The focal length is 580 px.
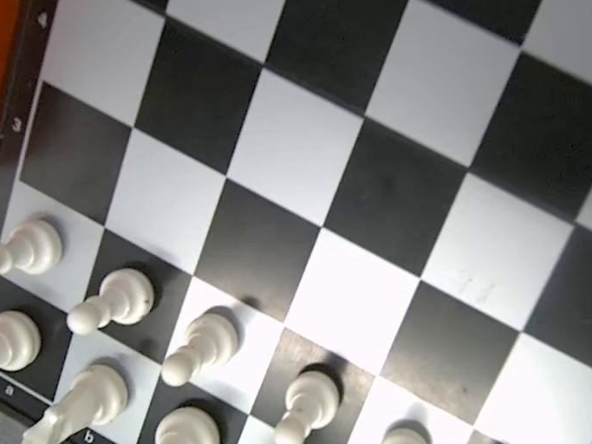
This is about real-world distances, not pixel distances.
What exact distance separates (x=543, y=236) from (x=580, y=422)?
0.170 ft

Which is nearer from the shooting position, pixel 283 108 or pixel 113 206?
pixel 283 108

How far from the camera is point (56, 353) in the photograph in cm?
21.5

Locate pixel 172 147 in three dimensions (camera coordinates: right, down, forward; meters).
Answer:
(-0.034, -0.021, 0.183)

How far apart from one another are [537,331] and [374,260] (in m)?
0.050

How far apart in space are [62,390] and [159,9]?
12.2 cm

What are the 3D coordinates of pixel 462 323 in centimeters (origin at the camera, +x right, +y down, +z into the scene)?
(4.8, 2.7, 16.0)

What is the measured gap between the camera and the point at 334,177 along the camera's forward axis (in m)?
0.166

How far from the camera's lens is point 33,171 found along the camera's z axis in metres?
0.203

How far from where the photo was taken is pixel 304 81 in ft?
0.536

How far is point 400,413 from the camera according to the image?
0.568 ft

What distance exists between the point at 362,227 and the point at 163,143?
0.064m

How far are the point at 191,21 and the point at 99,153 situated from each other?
0.048m

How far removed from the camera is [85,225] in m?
0.200

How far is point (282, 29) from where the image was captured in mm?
163

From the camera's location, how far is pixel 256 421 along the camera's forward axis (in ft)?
0.629

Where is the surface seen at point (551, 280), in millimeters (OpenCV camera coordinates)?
(70, 15, 148)

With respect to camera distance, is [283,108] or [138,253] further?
[138,253]

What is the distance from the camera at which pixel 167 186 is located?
0.186m

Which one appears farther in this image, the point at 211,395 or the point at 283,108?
the point at 211,395

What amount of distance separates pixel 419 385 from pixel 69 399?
105 millimetres
